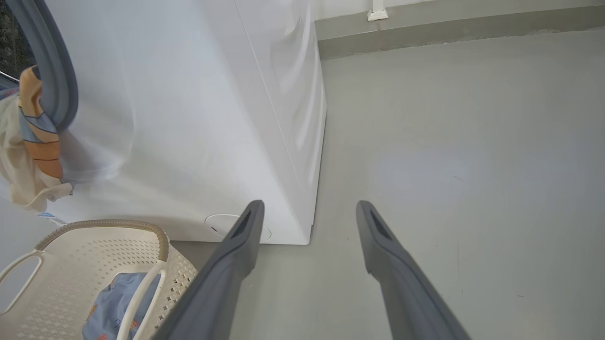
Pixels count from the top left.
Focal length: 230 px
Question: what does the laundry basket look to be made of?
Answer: It looks like molded plastic.

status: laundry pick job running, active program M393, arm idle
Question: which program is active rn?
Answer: Program M393

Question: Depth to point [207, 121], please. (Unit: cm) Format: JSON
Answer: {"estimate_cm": 20.1}

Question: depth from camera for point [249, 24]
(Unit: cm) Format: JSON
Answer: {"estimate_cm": 19.5}

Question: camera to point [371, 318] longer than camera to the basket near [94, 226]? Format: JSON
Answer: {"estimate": false}

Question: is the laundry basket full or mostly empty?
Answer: It's mostly empty, with just a bit of blue fabric visible inside.

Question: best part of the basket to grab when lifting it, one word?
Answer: Handles

